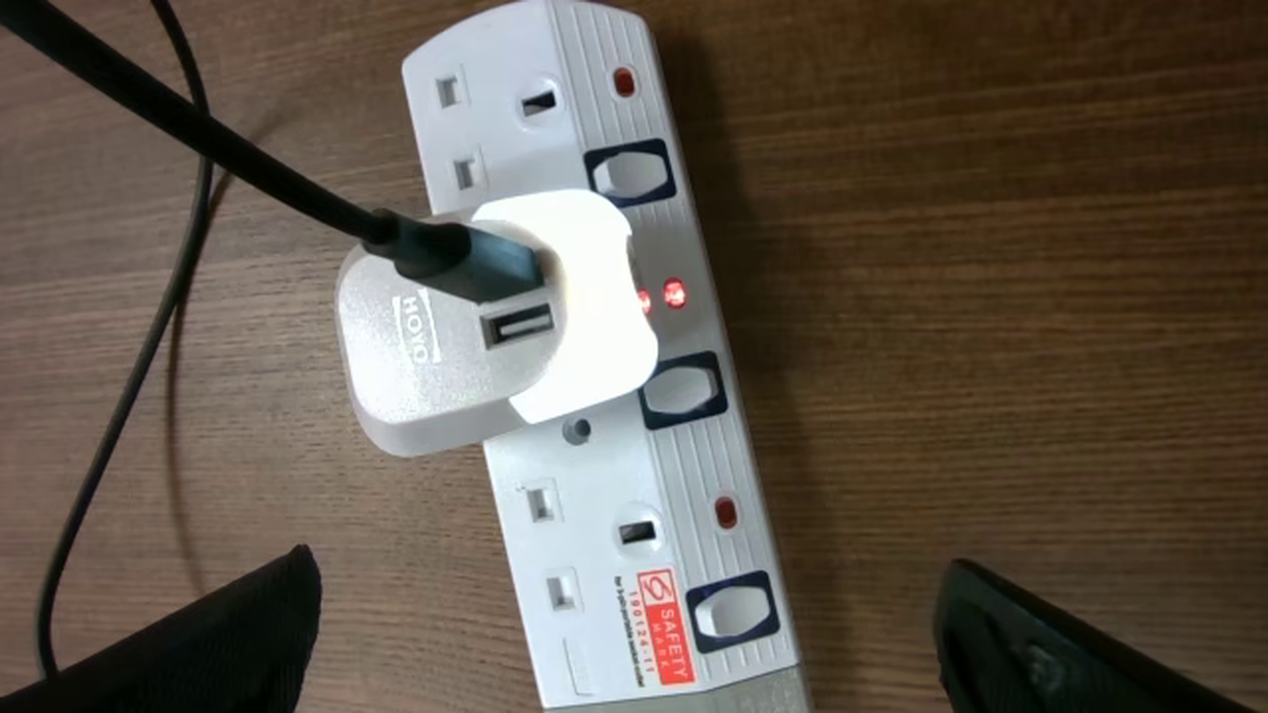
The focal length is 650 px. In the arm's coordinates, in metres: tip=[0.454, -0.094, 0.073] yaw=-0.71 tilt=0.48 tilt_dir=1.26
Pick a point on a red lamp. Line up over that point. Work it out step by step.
Red lamp: pixel (678, 296)
Going straight down, the gripper lands at: (678, 503)
Offset right in the picture ≈ 0.000 m
Offset up in the picture ≈ 0.050 m
Picture right, in the arm's axes = (cos(yaw), sin(yaw)) = (cos(-0.71), sin(-0.71)) = (0.758, -0.652)
Picture up, in the arm's axes = (-sin(yaw), cos(yaw)) = (0.652, 0.758)
Move = offset right * picture right + offset up * picture up = 0.000 * (0.758, -0.652) + 0.050 * (0.652, 0.758) = (0.033, 0.038) m
New position = tip + move = (0.454, -0.094) + (0.033, 0.038) = (0.487, -0.056) m
Distance to move = sqrt(0.033^2 + 0.038^2) = 0.050 m
Already lined up (within 0.02 m)? 0.050 >= 0.02, so no
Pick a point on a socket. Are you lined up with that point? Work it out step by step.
Socket: pixel (597, 498)
Going straight down, the gripper lands at: (678, 503)
Offset right in the picture ≈ -0.019 m
Offset up in the picture ≈ 0.001 m
Picture right, in the arm's axes = (cos(yaw), sin(yaw)) = (cos(-0.71), sin(-0.71)) = (0.758, -0.652)
Picture up, in the arm's axes = (-sin(yaw), cos(yaw)) = (0.652, 0.758)
Move = offset right * picture right + offset up * picture up = -0.019 * (0.758, -0.652) + 0.001 * (0.652, 0.758) = (-0.014, 0.013) m
New position = tip + move = (0.454, -0.094) + (-0.014, 0.013) = (0.440, -0.081) m
Distance to move = sqrt((-0.014)^2 + 0.013^2) = 0.019 m
Lined up (within 0.02 m)? 0.019 < 0.02, so yes
